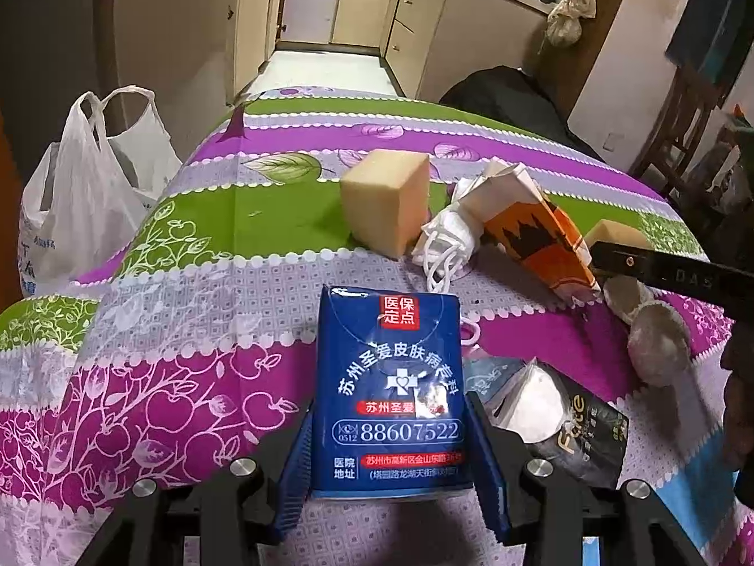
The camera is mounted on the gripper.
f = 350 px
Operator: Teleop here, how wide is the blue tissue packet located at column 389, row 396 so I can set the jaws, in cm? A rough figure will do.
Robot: 5 cm
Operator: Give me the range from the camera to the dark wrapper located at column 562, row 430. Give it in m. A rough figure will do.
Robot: 0.12 m
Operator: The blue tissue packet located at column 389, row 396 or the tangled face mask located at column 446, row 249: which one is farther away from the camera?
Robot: the tangled face mask
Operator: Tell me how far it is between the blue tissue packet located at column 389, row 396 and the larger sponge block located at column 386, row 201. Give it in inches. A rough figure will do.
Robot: 4 in
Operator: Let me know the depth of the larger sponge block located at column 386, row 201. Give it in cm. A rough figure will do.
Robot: 15 cm
